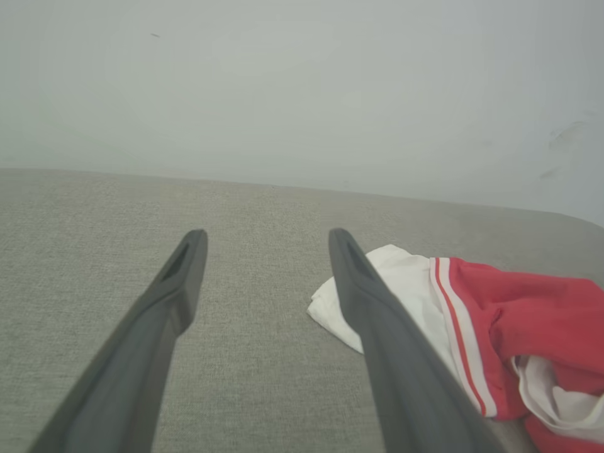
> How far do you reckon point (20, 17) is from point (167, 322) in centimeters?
Just about 60.7 centimetres.
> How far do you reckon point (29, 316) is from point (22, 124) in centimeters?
Just about 47.1 centimetres.
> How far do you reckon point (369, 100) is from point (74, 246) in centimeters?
Just about 51.3 centimetres.
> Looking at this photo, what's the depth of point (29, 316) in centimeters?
Roughly 19.2 centimetres from the viewpoint.
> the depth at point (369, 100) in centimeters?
Approximately 56.5 centimetres.
